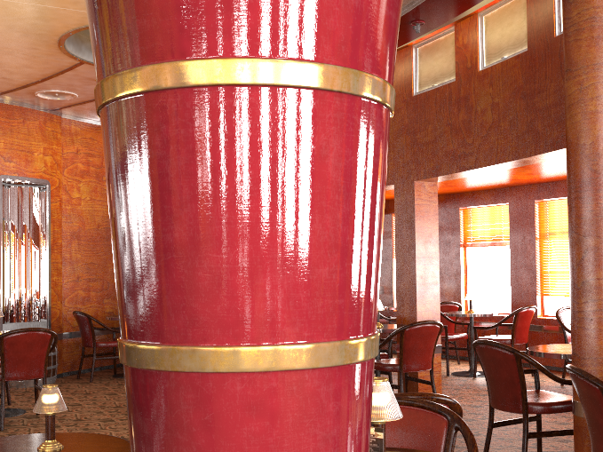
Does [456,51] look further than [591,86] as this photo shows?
Yes

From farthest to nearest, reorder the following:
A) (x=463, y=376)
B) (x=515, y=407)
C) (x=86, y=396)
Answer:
(x=463, y=376) → (x=86, y=396) → (x=515, y=407)

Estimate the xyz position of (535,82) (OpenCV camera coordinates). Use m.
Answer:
(1.69, -1.04, 5.67)

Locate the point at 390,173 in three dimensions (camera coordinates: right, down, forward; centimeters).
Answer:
(86, -51, 759)

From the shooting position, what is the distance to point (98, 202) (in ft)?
33.5

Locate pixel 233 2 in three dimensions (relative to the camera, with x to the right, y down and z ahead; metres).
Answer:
(-0.05, -0.18, 0.62)

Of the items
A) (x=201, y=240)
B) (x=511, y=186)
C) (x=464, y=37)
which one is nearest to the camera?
(x=201, y=240)

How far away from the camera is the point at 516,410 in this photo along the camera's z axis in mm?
4580

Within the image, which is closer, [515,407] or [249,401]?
[249,401]

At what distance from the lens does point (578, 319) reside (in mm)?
4146

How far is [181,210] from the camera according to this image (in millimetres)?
637

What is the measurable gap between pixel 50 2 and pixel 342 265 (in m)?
5.67

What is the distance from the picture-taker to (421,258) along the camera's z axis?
7.24m

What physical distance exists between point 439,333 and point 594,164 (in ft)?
9.34

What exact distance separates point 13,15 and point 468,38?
3588 mm

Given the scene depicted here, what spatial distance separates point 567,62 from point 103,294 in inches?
291

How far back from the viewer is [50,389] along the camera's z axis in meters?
3.14

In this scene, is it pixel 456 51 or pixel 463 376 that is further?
pixel 463 376

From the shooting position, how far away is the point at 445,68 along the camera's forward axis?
6899mm

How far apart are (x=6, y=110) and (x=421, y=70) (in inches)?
186

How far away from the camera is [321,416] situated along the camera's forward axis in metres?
0.65

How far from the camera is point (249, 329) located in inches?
24.9

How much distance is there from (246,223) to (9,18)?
6.11 meters
